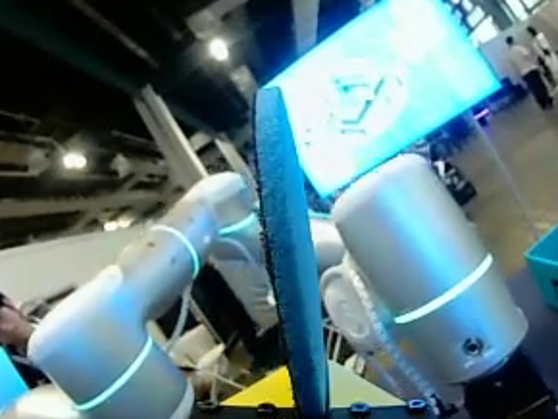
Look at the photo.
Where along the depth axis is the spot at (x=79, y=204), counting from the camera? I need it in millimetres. 6285
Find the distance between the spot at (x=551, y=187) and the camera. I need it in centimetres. 313.5
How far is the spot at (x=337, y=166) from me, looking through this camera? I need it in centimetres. 193.3
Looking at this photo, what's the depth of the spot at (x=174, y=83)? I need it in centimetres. 649.9
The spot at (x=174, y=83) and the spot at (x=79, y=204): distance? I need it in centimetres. 258.7
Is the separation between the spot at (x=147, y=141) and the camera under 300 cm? Nope.
